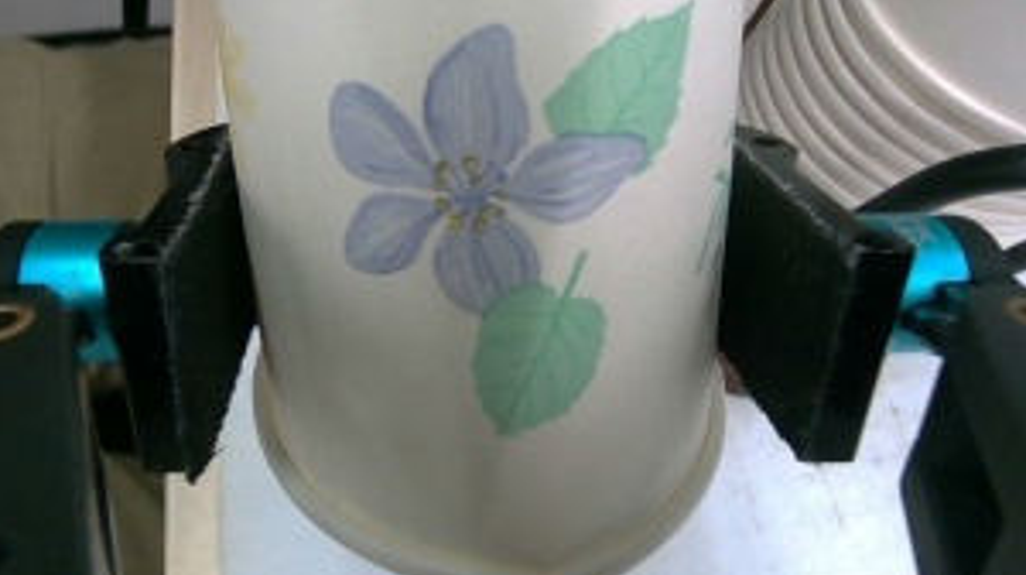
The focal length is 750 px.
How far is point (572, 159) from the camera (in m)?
0.072
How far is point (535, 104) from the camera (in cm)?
6.9
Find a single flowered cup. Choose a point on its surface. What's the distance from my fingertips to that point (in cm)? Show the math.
Where the fingertips would meet: pixel (471, 258), depth ≈ 11.2 cm
Single flowered cup: pixel (477, 179), depth ≈ 7.2 cm
Forward = object depth − fingertip depth = 7.2 − 11.2 = -4.0 cm
Right of the fingertips ≈ -0.3 cm
Down from the fingertips ≈ -1.0 cm
Distance = √(forward² + right² + down²) = √((-4.0)² + (-0.3)² + (-1.0)²) = 4.1 cm
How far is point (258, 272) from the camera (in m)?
0.093
